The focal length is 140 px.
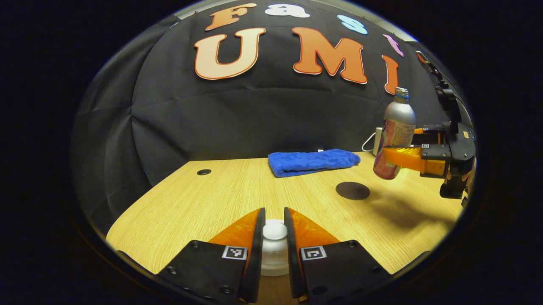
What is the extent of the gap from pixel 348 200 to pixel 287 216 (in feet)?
0.71

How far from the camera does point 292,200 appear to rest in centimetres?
28.9

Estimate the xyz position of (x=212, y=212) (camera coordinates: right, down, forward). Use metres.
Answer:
(-0.127, 0.138, 0.246)

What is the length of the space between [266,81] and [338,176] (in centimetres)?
47.1

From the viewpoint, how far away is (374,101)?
1.614 ft

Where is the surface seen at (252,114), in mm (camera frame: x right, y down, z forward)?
(-80, -188, 515)

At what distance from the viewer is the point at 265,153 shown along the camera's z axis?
0.60 meters

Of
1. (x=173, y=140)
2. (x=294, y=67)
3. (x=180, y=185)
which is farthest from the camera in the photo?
(x=173, y=140)

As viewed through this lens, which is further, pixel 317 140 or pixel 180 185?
pixel 317 140

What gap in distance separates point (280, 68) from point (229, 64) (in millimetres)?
204

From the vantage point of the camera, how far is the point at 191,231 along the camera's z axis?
0.18 m

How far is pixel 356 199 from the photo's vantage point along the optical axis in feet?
0.84

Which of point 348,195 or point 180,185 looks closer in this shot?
point 348,195

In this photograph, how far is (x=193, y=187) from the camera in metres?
0.35

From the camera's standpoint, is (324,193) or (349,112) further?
(349,112)

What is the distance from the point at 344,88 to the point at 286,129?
34.5 cm

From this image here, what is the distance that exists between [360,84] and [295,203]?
0.64 metres

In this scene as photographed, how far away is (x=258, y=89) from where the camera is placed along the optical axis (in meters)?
0.47

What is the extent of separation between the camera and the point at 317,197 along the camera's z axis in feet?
0.95

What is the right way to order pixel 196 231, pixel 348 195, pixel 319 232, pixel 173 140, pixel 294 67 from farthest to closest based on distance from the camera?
1. pixel 173 140
2. pixel 294 67
3. pixel 348 195
4. pixel 196 231
5. pixel 319 232

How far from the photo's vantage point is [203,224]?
20.4 centimetres

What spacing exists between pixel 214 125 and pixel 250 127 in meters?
0.15

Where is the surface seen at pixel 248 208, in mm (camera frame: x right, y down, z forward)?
(-51, 128, 269)
